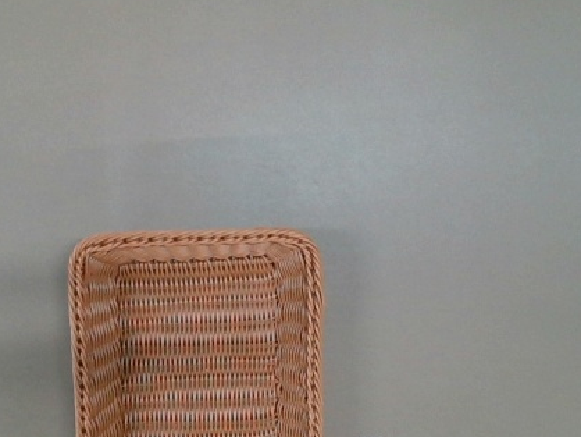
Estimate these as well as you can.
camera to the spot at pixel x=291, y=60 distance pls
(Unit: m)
0.575 m
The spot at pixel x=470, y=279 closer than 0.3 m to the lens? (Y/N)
N
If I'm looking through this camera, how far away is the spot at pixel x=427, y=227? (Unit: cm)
59.8 cm
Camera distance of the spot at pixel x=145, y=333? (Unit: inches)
22.1 in
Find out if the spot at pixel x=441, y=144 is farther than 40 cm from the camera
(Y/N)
Y
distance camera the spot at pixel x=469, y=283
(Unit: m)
0.605 m
